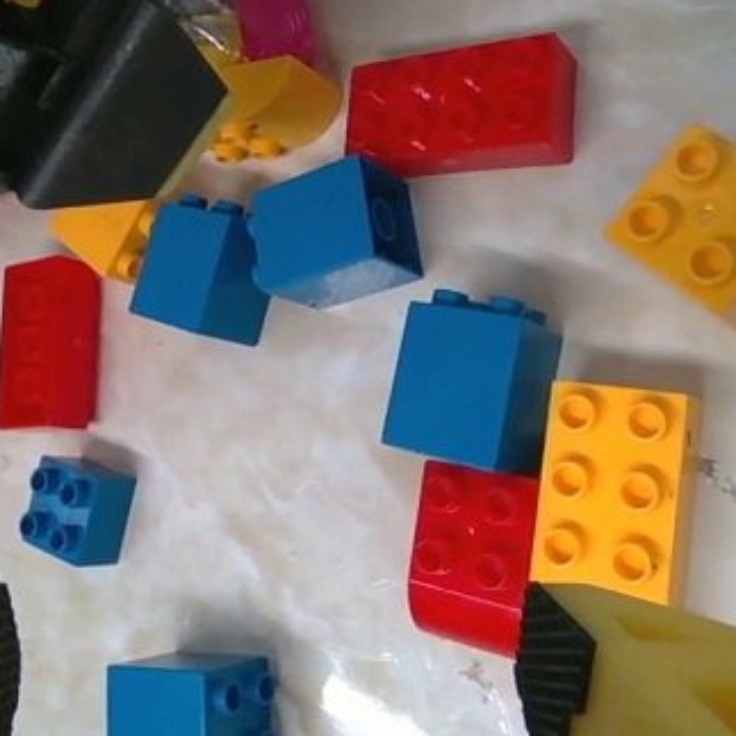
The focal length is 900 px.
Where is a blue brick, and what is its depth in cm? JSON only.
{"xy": [192, 721], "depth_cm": 25.0}
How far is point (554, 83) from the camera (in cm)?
23.8
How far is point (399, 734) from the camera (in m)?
0.247
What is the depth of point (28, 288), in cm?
34.1
